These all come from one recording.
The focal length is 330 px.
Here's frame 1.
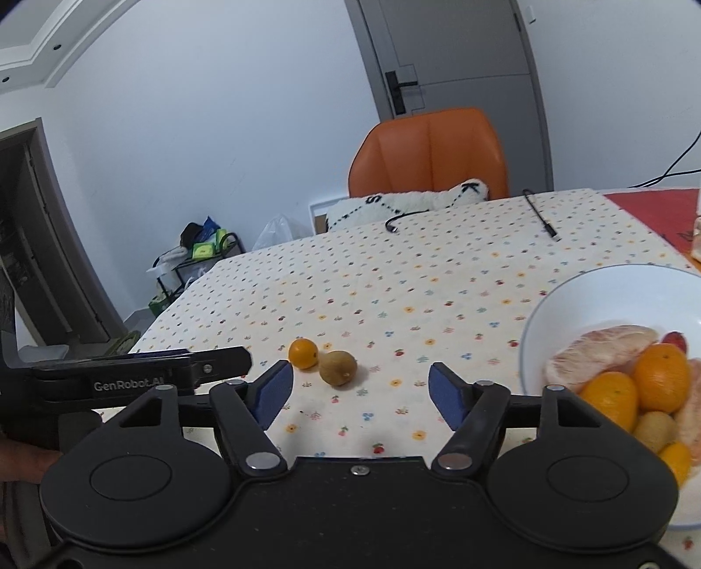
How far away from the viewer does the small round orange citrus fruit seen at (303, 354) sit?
It's about 25 centimeters away.
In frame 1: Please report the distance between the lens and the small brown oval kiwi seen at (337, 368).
That's 23 centimeters.
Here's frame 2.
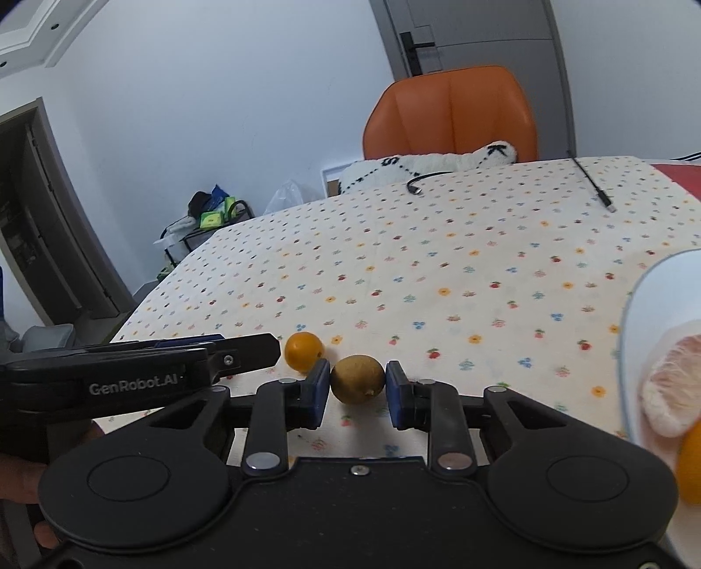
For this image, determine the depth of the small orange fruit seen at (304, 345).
Approximately 18 centimeters.
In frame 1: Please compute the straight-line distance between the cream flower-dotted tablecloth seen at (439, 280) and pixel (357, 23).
roughly 160 centimeters
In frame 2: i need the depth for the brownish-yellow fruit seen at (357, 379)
About 13 centimeters from the camera.
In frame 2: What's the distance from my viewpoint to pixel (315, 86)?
I'd say 139 centimeters.
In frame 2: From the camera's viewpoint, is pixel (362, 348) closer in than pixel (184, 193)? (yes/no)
yes
